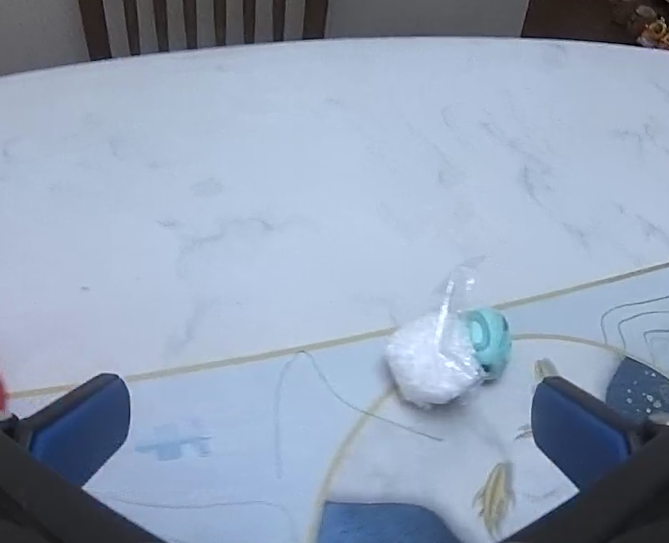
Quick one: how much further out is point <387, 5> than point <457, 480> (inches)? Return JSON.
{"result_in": 36.8}

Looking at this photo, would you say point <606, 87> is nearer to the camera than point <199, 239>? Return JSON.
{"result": false}

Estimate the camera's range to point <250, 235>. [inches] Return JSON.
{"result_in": 14.5}

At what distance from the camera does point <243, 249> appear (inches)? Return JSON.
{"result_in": 14.2}

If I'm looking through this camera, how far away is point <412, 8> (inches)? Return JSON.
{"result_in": 48.7}

